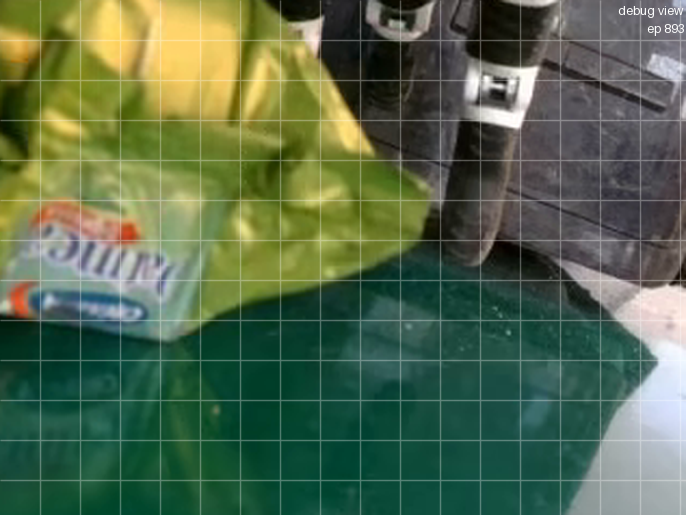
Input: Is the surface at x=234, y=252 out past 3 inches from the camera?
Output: Yes.
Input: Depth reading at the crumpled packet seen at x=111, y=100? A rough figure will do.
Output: 3 inches.
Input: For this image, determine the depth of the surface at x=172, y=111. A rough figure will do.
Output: 3 inches.
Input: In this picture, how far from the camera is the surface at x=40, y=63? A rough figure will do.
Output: 3 inches.
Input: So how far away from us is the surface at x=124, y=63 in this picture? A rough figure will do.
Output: 3 inches.
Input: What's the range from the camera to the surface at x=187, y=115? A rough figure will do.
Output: 3 inches.
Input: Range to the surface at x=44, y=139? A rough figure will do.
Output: 3 inches.
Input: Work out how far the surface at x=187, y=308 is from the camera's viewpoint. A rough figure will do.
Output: 4 inches.
